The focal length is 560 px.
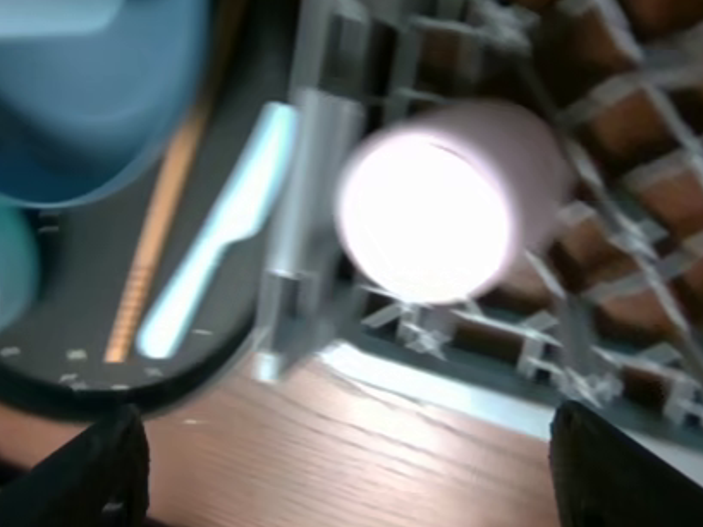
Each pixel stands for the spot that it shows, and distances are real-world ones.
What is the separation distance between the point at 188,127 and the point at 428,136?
175 millimetres

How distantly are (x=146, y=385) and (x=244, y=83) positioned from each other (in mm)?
198

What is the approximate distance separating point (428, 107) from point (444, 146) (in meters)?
0.097

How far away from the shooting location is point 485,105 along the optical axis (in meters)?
0.221

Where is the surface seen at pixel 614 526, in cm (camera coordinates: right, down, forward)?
(3.7, 3.7, 7.9)

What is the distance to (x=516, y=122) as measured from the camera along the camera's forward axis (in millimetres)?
206

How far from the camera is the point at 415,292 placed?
178mm

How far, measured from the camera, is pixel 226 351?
0.322 metres

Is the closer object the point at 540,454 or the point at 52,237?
the point at 540,454

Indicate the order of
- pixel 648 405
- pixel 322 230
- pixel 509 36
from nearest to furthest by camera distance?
pixel 322 230, pixel 509 36, pixel 648 405

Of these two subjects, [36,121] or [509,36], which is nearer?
[509,36]

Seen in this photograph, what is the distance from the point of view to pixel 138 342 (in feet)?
1.135

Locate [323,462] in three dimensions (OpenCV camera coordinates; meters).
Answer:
(-0.016, 0.119, 0.338)

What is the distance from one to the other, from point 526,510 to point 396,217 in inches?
8.52

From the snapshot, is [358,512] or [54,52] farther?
[358,512]

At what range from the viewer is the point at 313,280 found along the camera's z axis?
0.219 metres

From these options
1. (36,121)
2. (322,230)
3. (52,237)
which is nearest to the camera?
(322,230)

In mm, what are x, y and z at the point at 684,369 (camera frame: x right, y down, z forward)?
(148, 47, 246)

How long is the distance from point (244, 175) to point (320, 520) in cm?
21.8

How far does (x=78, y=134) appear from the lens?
315mm

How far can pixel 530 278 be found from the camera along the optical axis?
26.7cm

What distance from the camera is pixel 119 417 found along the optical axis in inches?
3.48

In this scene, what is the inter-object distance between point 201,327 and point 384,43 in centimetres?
19.2
